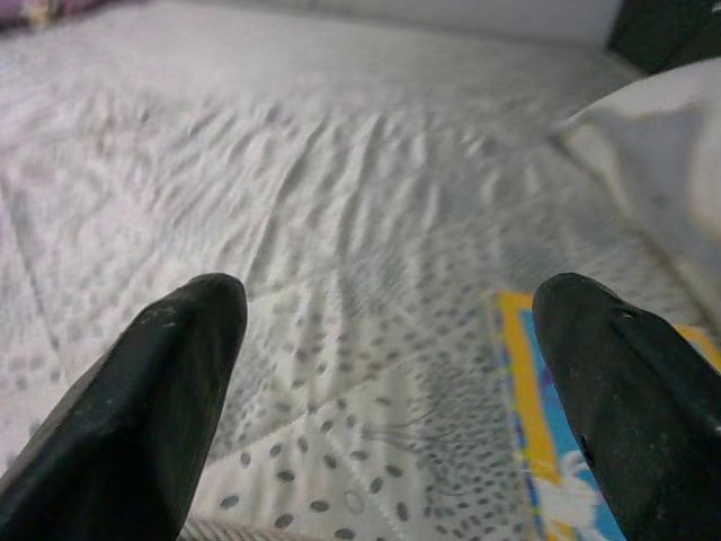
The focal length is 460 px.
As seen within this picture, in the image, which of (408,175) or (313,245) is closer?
(313,245)

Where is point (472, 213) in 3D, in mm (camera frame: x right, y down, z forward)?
(111, -57, 462)

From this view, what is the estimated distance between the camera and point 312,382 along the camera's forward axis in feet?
0.905

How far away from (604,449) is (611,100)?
0.603 m

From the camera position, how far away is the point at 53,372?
0.265 metres

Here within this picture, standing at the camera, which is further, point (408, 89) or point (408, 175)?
point (408, 89)

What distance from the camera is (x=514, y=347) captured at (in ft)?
1.026

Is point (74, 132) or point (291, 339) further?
point (74, 132)

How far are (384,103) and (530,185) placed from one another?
0.290m

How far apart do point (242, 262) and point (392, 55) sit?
78.0 centimetres

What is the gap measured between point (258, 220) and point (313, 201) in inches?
2.46

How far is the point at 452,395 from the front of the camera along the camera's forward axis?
0.912 feet

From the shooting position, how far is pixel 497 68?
38.38 inches

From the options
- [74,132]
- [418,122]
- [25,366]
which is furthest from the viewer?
[418,122]

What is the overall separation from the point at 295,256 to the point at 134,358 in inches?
12.32

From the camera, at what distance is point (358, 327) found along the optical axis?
0.316 metres

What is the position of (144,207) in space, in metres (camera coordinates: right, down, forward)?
(-0.198, -0.056, 0.413)

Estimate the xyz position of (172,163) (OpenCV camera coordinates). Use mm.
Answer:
(-203, -113, 487)

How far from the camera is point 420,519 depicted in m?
0.218

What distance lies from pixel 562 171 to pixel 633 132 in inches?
3.69

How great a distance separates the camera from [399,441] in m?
0.250

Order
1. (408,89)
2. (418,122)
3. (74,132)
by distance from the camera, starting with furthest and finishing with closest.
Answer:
(408,89)
(418,122)
(74,132)

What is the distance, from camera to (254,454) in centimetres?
23.6
